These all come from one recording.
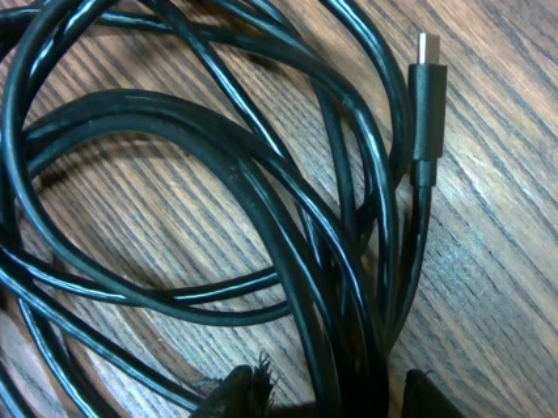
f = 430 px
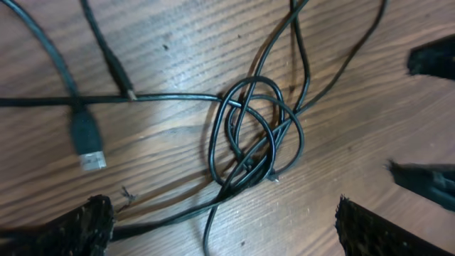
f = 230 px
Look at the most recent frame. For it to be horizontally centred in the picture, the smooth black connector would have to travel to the right.
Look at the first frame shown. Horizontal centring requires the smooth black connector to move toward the left.
